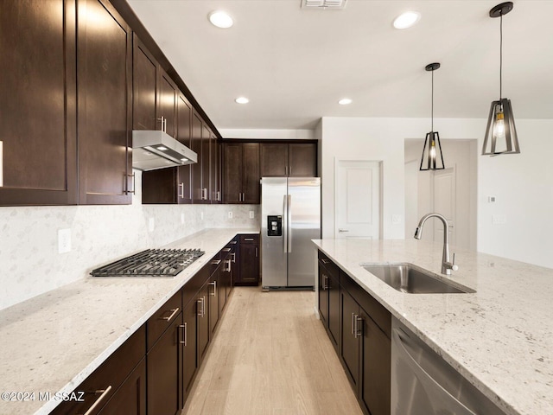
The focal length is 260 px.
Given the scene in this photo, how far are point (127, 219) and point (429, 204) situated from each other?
5362mm

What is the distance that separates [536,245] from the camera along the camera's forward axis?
4125mm

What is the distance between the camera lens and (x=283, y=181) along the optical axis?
407 cm

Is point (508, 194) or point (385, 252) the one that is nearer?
point (385, 252)

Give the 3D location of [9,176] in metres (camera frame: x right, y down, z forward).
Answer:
(-0.79, -0.09, 0.77)

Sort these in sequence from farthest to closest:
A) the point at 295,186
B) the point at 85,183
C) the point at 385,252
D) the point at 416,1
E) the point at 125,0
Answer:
the point at 295,186 > the point at 385,252 > the point at 416,1 > the point at 125,0 > the point at 85,183

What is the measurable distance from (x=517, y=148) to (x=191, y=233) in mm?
3562

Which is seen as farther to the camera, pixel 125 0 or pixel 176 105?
pixel 176 105

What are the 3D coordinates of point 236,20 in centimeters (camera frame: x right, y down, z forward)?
(-29, -136, 189)

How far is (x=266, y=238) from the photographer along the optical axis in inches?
162

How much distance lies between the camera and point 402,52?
7.54 feet

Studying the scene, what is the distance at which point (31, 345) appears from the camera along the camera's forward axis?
810 millimetres

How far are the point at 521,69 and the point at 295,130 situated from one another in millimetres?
3025

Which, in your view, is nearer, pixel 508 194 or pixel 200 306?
pixel 200 306

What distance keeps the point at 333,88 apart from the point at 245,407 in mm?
3136

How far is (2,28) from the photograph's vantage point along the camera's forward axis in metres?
0.75

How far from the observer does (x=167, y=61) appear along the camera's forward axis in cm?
202

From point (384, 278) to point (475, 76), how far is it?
8.11 feet

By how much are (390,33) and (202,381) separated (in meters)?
3.06

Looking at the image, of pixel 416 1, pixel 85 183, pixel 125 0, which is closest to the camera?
pixel 85 183

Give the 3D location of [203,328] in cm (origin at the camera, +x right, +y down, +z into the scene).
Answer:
(-58, 96, 205)

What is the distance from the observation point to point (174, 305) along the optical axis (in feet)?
4.66

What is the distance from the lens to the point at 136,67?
1598mm
